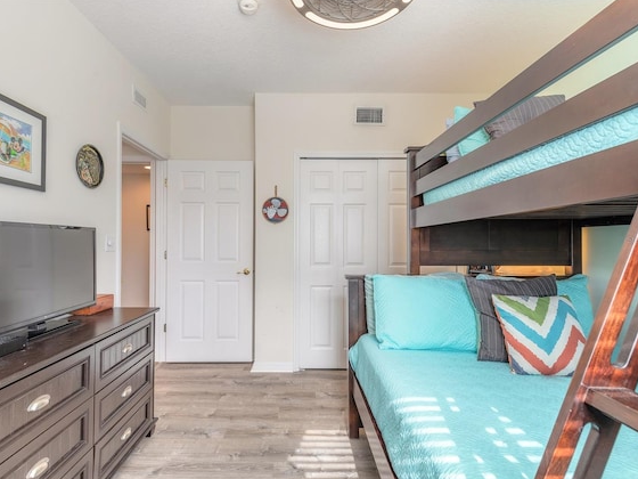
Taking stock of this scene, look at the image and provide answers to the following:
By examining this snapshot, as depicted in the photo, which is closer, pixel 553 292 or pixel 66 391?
pixel 66 391

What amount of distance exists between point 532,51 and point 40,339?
11.4 ft

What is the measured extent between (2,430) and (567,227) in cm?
301

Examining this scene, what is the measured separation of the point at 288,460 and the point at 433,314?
3.68 ft

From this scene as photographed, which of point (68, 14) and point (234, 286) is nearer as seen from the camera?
point (68, 14)

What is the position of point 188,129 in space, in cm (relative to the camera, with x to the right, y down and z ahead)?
(-135, -113, 333)

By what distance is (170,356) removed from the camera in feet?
10.6

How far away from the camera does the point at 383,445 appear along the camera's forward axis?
1.27 meters

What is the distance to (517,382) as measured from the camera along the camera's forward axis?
134 centimetres

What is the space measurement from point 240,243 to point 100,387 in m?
1.97

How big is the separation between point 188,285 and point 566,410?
3210 mm

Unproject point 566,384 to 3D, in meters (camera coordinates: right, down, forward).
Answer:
(0.95, 0.56, 1.32)

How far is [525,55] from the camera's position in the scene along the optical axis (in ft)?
8.29

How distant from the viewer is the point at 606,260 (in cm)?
210

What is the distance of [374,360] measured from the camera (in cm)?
155

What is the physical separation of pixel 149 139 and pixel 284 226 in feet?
4.63

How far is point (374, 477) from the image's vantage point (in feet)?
5.53

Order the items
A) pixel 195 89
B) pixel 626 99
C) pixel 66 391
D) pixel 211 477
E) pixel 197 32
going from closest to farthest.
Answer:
pixel 626 99 → pixel 66 391 → pixel 211 477 → pixel 197 32 → pixel 195 89

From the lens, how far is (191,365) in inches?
125

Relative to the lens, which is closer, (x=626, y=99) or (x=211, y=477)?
(x=626, y=99)

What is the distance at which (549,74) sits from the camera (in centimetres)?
107

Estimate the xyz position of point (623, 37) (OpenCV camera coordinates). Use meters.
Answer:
(0.74, -0.49, 0.84)

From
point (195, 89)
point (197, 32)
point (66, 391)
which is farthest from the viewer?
point (195, 89)
